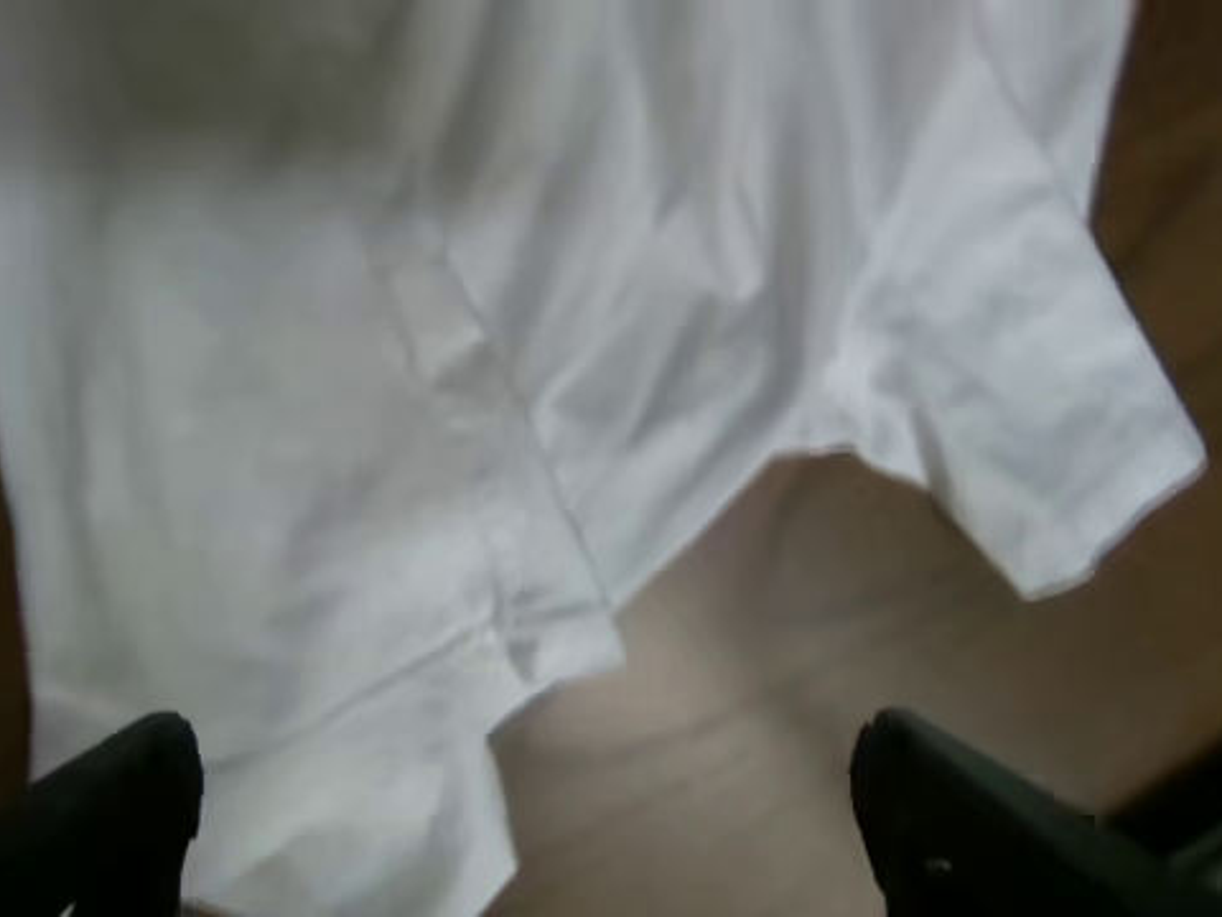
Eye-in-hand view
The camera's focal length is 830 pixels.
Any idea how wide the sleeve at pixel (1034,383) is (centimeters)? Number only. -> 9.6
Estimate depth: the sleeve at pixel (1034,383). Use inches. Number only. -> 10.5
